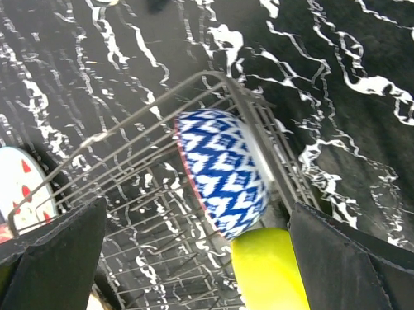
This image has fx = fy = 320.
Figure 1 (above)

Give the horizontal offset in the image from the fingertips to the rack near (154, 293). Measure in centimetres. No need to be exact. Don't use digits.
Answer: seven centimetres to the left
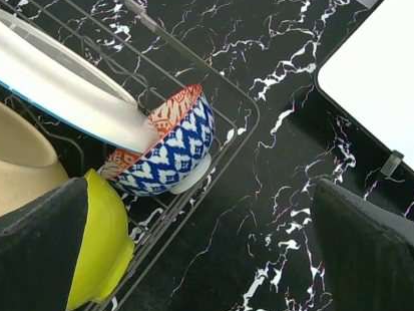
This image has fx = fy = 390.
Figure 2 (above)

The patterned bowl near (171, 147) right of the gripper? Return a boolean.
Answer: false
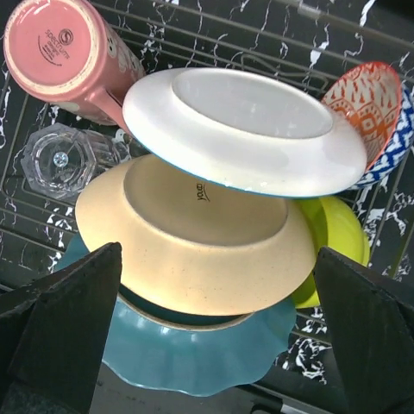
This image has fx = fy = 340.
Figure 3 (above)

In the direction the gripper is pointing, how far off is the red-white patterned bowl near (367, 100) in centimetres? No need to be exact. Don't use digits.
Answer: twenty centimetres
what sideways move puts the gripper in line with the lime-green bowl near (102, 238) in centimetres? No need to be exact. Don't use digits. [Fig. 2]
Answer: six centimetres to the left
